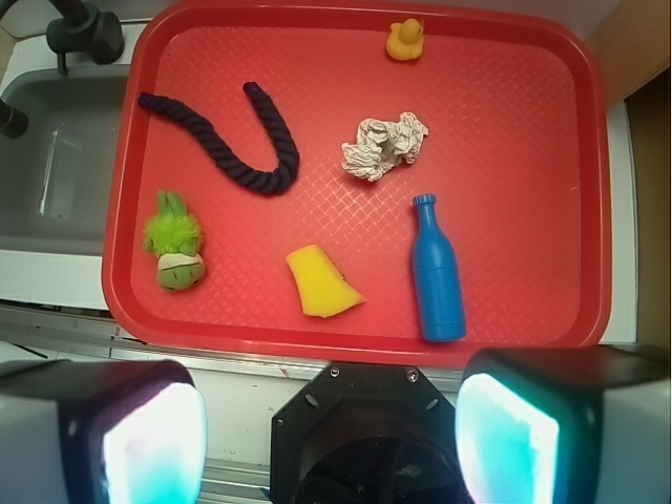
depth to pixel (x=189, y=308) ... 0.294 metres.
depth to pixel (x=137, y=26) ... 0.320 metres.
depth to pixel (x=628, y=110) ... 0.298 metres.
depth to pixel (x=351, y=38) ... 0.308 metres.
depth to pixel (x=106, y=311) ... 0.298 metres.
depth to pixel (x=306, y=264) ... 0.268 metres.
